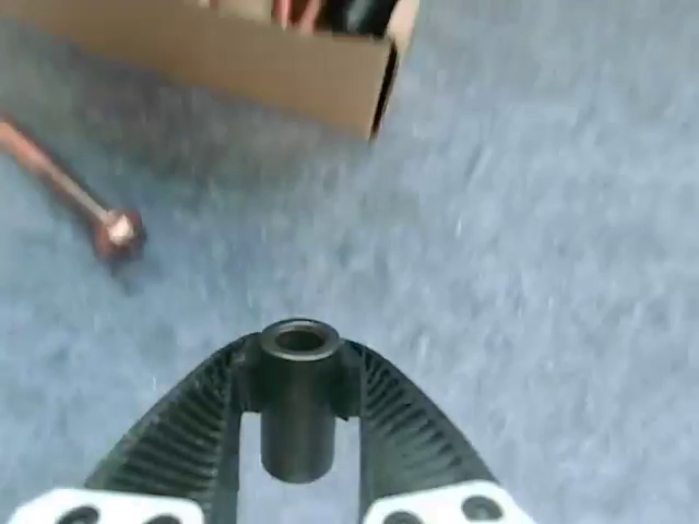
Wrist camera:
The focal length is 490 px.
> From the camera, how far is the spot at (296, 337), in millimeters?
Roughly 120 millimeters.
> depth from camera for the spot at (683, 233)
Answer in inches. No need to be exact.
Roughly 8 inches.
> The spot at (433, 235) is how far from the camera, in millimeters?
Roughly 193 millimeters.
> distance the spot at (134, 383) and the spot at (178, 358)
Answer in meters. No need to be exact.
Roughly 0.02 meters.
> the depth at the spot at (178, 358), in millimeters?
Roughly 184 millimeters.
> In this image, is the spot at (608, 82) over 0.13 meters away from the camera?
Yes.
